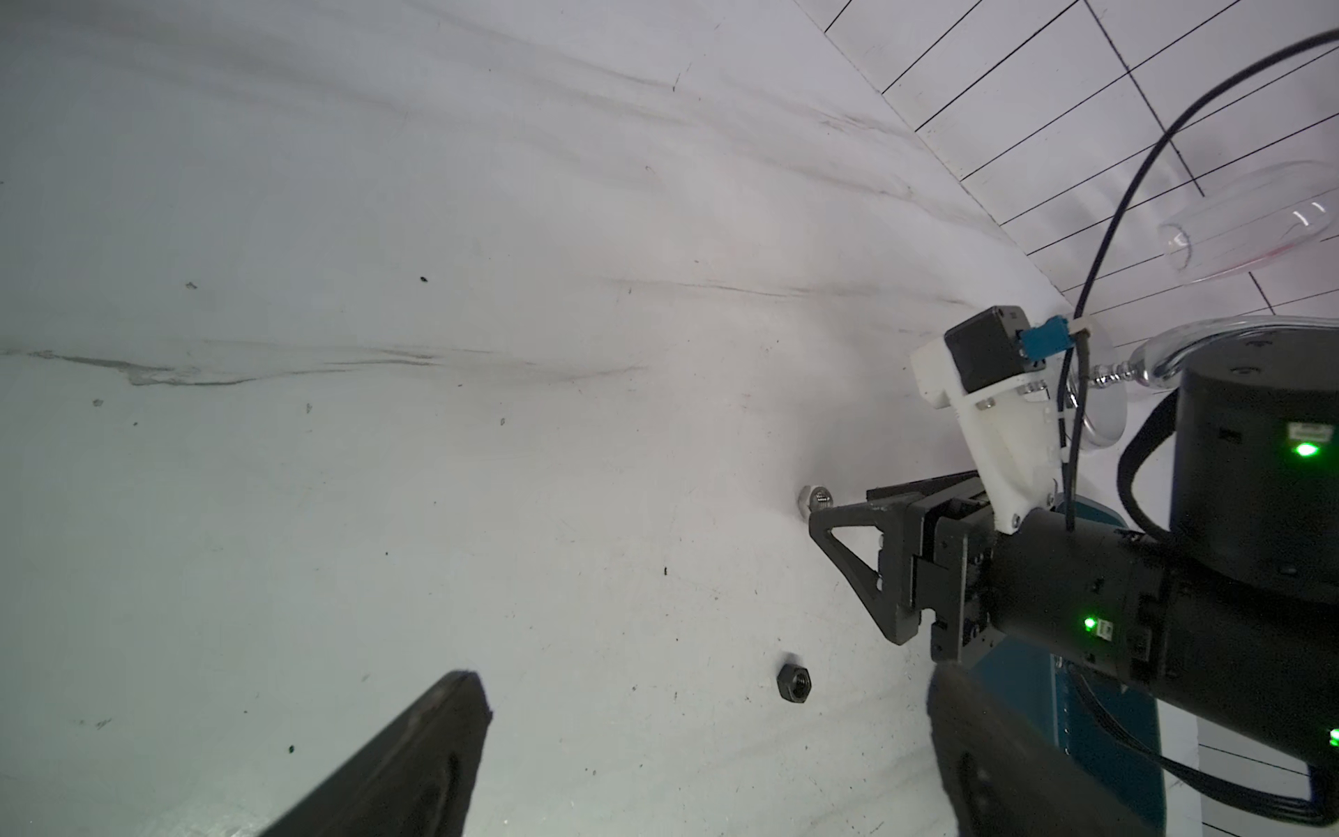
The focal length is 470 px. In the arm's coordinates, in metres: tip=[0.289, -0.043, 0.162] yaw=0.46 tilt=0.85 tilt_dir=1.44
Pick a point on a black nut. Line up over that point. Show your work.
Black nut: pixel (792, 681)
Spot straight below the gripper: (516, 596)
Offset right in the picture ≈ 0.159 m
Offset up in the picture ≈ -0.056 m
Picture right, in the arm's axes = (cos(yaw), sin(yaw)) = (cos(0.46), sin(0.46)) = (0.896, 0.444)
Picture up, in the arm's axes = (-sin(yaw), cos(yaw)) = (-0.444, 0.896)
Move = offset right × picture right + offset up × picture up = 0.159 × (0.896, 0.444) + (-0.056) × (-0.444, 0.896) = (0.167, 0.020) m
Goal = tip + move = (0.289, -0.043) + (0.167, 0.020) = (0.456, -0.023) m
Distance to move = √(0.167² + 0.020²) = 0.168 m
Already lined up (within 0.02 m)? 0.168 ≥ 0.02, so no
